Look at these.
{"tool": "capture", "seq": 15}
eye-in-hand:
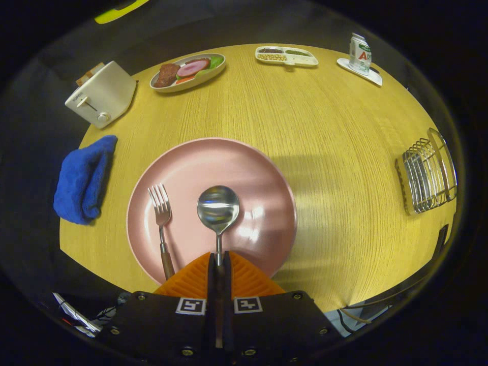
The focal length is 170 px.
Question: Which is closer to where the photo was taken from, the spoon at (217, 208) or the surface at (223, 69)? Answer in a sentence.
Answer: It looks like the spoon at (217, 208) is nearer.

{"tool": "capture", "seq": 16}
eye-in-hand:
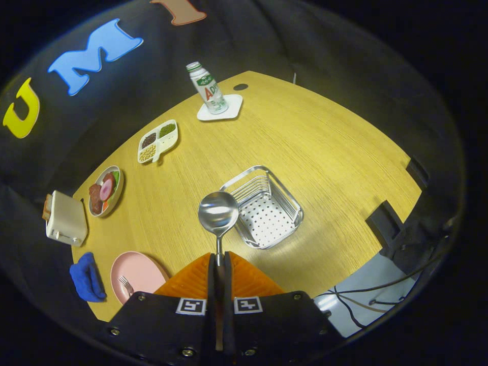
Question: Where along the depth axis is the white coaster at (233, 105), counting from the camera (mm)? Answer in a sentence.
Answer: Its depth is about 455 millimeters.

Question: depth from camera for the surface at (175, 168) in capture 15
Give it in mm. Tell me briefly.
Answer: Looks like 195 millimeters.

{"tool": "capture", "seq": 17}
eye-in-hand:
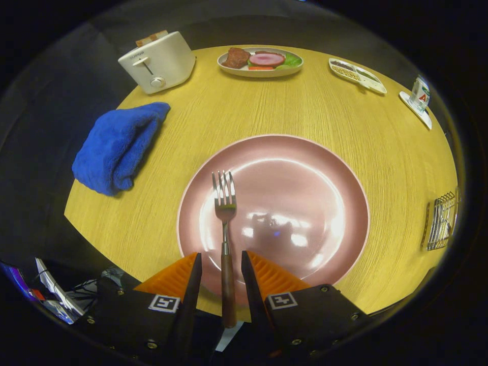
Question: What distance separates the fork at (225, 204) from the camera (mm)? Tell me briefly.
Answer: Roughly 174 millimeters.

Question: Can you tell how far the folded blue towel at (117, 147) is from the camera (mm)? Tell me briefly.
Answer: Roughly 175 millimeters.

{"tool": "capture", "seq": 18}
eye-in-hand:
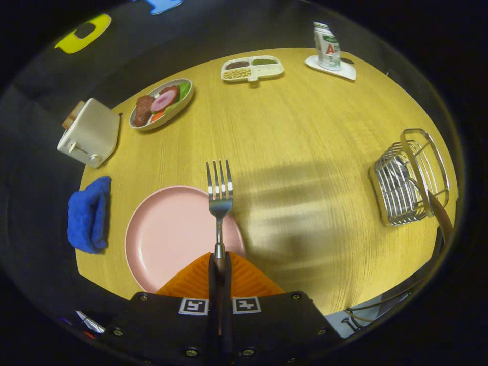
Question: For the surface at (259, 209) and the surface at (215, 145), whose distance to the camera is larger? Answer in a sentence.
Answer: The surface at (215, 145) is farther.

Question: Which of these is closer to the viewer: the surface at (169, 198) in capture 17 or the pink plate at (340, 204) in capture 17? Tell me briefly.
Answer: Going with the pink plate at (340, 204) in capture 17.

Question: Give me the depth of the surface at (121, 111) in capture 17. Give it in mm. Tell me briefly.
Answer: 200 millimeters.

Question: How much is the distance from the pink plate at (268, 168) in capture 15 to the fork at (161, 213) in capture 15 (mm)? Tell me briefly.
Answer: Around 137 millimeters.

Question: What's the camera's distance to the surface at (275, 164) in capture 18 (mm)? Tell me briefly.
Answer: Close to 226 millimeters.

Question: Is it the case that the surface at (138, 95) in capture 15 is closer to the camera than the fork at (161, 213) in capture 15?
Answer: No.

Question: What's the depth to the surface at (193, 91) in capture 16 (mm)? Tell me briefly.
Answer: Around 570 millimeters.

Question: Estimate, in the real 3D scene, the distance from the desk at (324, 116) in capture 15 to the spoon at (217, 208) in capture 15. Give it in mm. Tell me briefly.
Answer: Somewhere around 216 millimeters.

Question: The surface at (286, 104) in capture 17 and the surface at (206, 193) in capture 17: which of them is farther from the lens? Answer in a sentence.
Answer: I think the surface at (286, 104) in capture 17.

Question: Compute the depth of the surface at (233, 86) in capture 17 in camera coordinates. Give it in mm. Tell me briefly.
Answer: 268 millimeters from the camera.

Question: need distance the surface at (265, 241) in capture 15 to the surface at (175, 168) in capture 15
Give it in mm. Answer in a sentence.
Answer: I'd say 144 millimeters.

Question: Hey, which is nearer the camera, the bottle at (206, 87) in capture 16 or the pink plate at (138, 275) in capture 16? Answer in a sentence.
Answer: It's the pink plate.

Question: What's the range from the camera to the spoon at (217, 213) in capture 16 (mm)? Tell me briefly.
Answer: About 151 millimeters from the camera.

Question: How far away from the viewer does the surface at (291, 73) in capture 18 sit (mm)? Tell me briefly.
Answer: 309 millimeters or so.

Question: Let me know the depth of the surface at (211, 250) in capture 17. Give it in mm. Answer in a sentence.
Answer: It's 159 millimeters away.

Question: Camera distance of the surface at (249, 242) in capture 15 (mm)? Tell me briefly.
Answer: Roughly 160 millimeters from the viewpoint.

